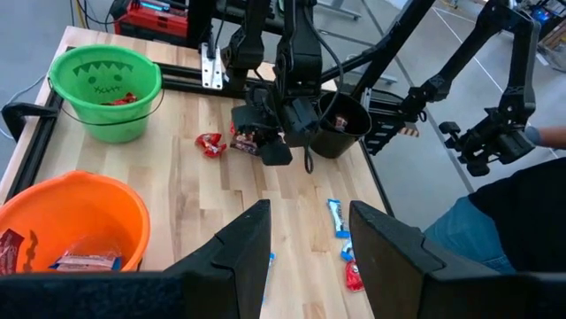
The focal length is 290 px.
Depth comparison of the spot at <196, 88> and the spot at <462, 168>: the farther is the spot at <462, 168>.
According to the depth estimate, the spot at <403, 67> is 9.8 ft from the camera.
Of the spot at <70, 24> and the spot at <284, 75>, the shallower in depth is the spot at <284, 75>.
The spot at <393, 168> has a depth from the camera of 6.9 ft.
